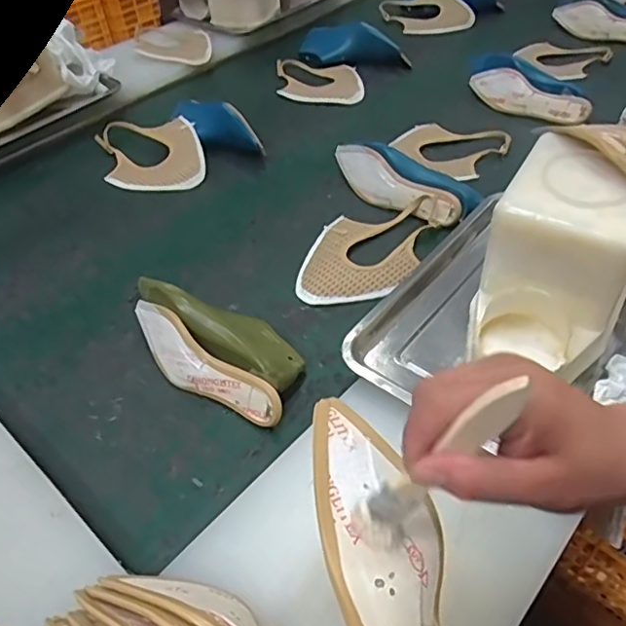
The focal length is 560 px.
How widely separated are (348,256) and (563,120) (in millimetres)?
569

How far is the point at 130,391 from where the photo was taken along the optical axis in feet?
2.232

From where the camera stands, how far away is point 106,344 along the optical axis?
745 mm

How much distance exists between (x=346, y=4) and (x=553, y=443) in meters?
1.604

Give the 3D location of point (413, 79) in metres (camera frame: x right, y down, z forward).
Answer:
(0.231, -0.538, 1.279)

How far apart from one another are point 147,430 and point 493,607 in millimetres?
395

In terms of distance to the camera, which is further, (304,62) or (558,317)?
(304,62)

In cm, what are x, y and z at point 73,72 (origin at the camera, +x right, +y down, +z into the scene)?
(-49.6, -49.8, 115.9)

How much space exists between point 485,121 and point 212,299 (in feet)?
2.311

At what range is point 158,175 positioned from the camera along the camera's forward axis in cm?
101.7

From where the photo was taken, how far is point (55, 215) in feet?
3.204

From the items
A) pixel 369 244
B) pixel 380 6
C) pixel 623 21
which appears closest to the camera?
pixel 369 244

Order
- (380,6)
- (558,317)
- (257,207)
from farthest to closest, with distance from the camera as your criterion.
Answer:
(380,6)
(257,207)
(558,317)

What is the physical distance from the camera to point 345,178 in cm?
96.9

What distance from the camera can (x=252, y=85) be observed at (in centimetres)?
129.8

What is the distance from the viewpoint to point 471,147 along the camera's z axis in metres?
1.032

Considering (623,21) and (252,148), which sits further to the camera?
(623,21)

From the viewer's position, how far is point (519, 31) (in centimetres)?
144.4

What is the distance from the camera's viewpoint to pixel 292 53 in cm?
137.8

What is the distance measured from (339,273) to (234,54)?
843 mm

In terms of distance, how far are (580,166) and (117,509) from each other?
1.880 ft

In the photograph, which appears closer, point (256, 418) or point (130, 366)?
point (256, 418)

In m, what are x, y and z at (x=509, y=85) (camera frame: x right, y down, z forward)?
(0.394, -0.457, 1.113)
